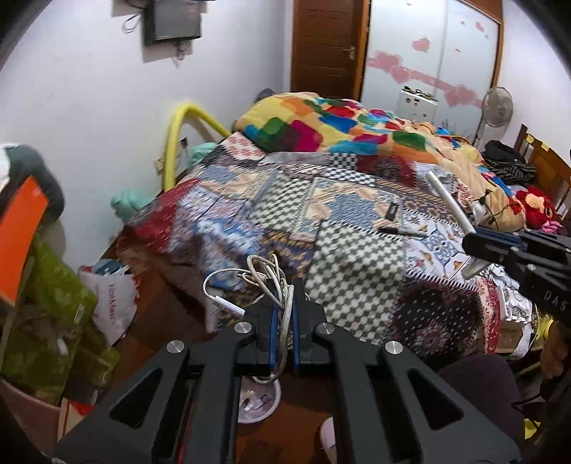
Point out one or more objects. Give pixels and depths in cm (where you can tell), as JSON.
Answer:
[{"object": "tangled white earphone cable", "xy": [264, 275]}, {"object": "patchwork blanket", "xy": [353, 257], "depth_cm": 40.9}, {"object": "black pen", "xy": [401, 232], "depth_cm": 45.4}, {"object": "stick", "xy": [451, 203], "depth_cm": 15.0}, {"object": "round white bin", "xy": [258, 401], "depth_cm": 54.2}, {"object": "white plastic bag", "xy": [114, 306], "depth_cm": 62.1}]

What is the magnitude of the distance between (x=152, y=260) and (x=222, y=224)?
0.796ft

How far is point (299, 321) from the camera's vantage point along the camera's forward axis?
3.40 inches

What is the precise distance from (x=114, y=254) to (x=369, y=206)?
47.21 inches

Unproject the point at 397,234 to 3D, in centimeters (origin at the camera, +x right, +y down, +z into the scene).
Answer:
(25.0, 1.0, 45.0)

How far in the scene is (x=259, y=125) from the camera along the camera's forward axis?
0.81 metres

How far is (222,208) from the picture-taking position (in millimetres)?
449

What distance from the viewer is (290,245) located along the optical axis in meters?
0.43

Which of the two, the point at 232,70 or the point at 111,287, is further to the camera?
the point at 232,70

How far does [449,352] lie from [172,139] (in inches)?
58.88

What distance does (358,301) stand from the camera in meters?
0.40

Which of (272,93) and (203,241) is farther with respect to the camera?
(272,93)

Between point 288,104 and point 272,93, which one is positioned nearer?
point 288,104

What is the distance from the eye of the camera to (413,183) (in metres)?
0.64

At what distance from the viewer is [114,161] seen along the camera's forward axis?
2.582 feet

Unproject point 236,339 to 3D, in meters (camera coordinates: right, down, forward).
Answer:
(-0.018, 0.041, 0.073)

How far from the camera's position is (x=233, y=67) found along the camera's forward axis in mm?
1419

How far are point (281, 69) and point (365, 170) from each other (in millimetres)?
2524
